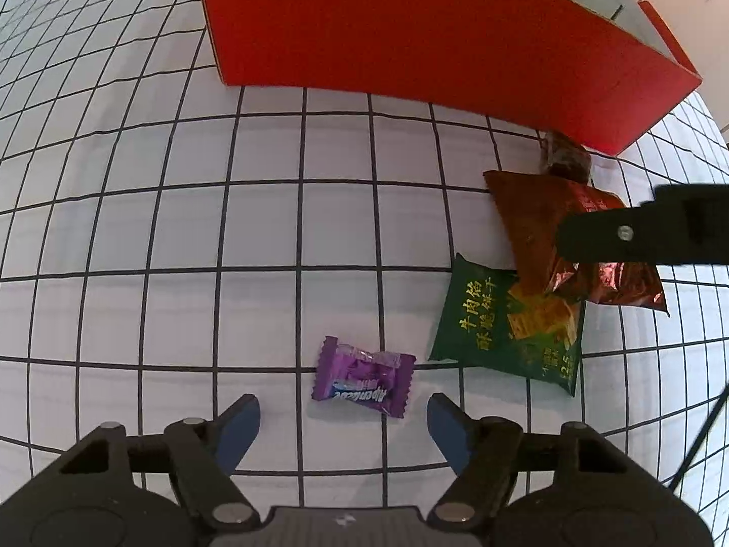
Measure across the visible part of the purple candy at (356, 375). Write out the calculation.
True size: about 4.2 cm
Edge pixels: (316, 367), (410, 387)
Apparent size = sqrt((410 - 316)^2 + (387 - 367)^2) = 96 px
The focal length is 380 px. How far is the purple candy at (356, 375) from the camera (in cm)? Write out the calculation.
Depth = focal length * true size / apparent size = 380 * 4.2 / 96 = 16.6 cm
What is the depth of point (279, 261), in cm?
17.4
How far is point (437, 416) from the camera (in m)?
0.125
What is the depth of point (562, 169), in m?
0.180
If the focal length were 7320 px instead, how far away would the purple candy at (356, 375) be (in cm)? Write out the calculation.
Depth = focal length * true size / apparent size = 7320 * 4.2 / 96 = 320.2 cm
